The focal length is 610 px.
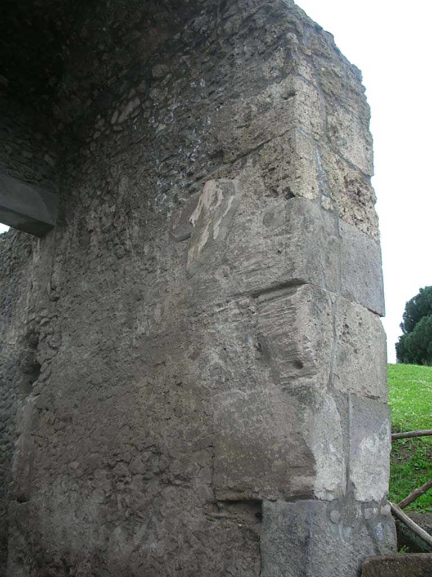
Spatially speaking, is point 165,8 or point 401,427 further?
point 401,427

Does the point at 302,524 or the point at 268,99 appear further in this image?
the point at 268,99

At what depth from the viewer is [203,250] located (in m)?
2.98

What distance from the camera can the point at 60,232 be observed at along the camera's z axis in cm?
415

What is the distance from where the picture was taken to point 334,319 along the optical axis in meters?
2.60

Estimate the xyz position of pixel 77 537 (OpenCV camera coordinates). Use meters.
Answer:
(-0.72, 1.30, 3.18)

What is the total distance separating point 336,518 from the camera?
2316mm

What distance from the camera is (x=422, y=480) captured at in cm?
521

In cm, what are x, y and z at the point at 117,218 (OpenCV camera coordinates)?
(-59, -42, 363)

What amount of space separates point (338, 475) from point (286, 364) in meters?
0.47

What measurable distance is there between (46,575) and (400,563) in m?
2.03

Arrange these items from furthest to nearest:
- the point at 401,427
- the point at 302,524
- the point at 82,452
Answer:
the point at 401,427
the point at 82,452
the point at 302,524

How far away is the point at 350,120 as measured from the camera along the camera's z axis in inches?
122

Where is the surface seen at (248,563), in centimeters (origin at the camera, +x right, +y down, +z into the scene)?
(13, 107, 237)

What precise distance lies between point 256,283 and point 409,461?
3704mm

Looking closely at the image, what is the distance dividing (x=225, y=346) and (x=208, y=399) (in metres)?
0.25

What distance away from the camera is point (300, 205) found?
264cm

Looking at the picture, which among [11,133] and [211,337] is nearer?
[211,337]

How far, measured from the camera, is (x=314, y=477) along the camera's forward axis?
2273 mm

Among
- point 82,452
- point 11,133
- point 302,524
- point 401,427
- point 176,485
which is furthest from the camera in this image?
point 401,427

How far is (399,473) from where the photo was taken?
213 inches

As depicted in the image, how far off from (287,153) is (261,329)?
81cm

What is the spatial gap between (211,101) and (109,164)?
93 centimetres
